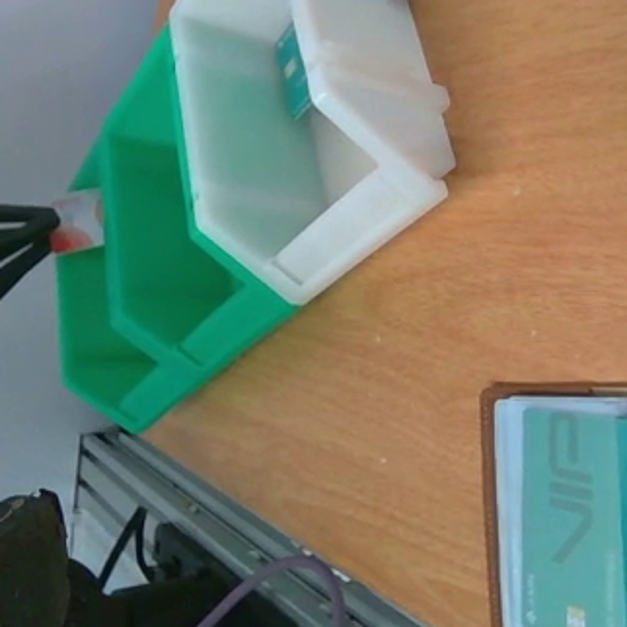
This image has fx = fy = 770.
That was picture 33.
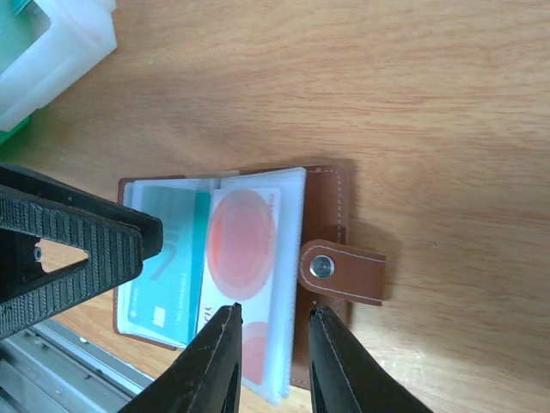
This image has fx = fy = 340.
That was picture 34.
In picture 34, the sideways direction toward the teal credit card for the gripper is left.
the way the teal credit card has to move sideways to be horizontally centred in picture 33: left.
